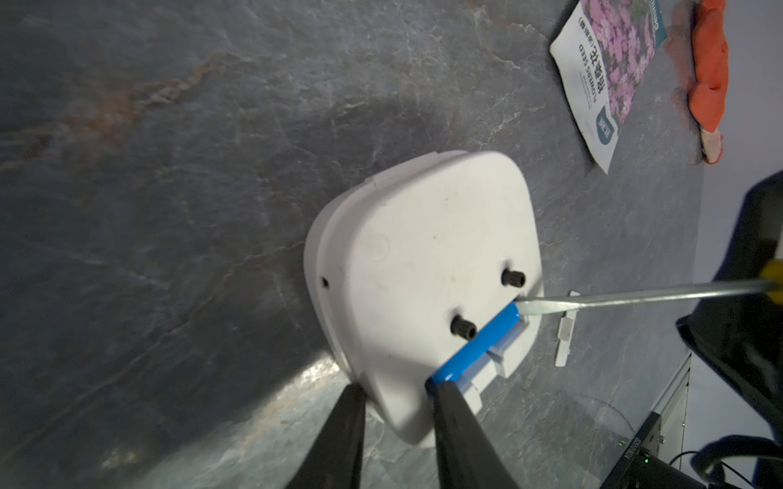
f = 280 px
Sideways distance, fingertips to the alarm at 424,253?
0.9 centimeters to the right
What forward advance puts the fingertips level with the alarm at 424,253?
1.3 centimeters
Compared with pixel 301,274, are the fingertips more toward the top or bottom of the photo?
bottom
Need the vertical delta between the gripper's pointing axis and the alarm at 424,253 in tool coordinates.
4.6 centimeters up
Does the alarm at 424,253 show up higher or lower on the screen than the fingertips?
higher
